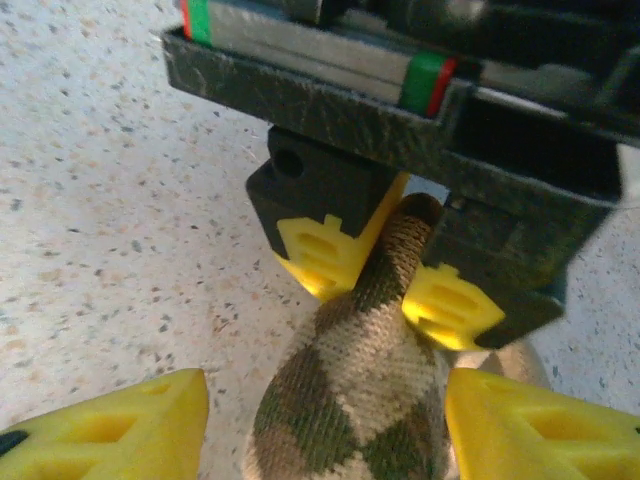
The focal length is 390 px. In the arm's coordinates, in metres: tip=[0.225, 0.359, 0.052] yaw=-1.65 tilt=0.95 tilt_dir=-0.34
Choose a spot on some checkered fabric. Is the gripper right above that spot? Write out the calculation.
Checkered fabric: at (352, 407)
Going straight down, the gripper lands at: (325, 390)
Gap right in the image ≈ 0.006 m
Gap up in the image ≈ -0.004 m
Image right, in the arm's axes = (cos(yaw), sin(yaw)) = (cos(-1.65), sin(-1.65)) = (-0.079, -0.997)
Image up, in the arm's axes = (-sin(yaw), cos(yaw)) = (0.997, -0.079)
Move = gap right × image right + gap up × image up = 0.006 × (-0.079, -0.997) + (-0.004) × (0.997, -0.079) = (-0.004, -0.006) m
Goal = tip + move = (0.225, 0.359) + (-0.004, -0.006) = (0.221, 0.353) m
Distance to move = √((-0.004)² + (-0.006)²) = 0.007 m
Lined up (within 0.02 m)? 0.007 < 0.02, so yes
